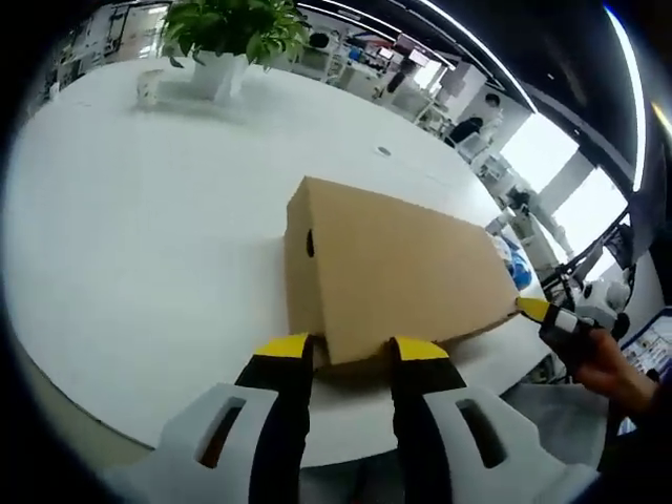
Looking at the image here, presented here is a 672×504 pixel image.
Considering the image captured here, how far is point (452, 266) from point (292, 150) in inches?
12.65

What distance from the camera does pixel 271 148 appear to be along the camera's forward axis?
13.55 inches

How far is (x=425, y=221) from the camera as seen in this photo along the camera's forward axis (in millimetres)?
210

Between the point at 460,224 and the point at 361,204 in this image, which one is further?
the point at 460,224

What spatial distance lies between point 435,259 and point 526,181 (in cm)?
524.8

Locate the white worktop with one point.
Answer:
(137, 264)

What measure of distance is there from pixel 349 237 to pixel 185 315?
15.7 cm

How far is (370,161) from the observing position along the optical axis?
468mm

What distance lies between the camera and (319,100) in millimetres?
625

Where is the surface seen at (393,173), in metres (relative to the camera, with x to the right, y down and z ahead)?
(0.109, -0.159, 0.482)

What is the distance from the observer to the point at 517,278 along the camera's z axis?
1.352 ft

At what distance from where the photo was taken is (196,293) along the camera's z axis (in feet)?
0.548

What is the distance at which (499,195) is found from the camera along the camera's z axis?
3.904 m

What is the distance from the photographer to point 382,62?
398.8cm

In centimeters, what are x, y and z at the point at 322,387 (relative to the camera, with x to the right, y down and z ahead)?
(-2.0, 12.9, 16.9)

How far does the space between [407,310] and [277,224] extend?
18.2 centimetres

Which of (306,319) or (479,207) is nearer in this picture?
(306,319)

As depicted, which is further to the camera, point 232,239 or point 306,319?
point 232,239
